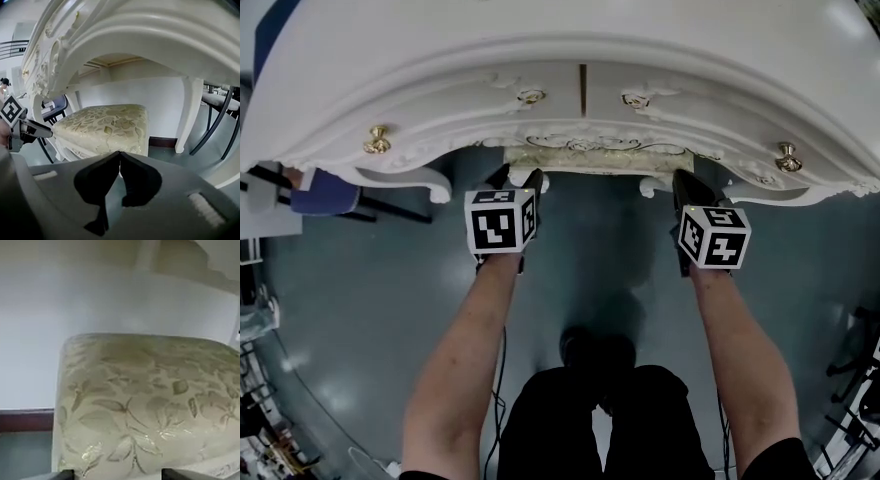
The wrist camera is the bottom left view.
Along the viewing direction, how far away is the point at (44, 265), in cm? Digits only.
37.8
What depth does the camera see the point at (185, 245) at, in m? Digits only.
0.430
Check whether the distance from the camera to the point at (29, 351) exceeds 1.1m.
No
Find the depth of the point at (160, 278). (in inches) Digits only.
18.2
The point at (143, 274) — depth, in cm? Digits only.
44.7
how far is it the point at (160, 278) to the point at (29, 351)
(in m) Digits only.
0.408
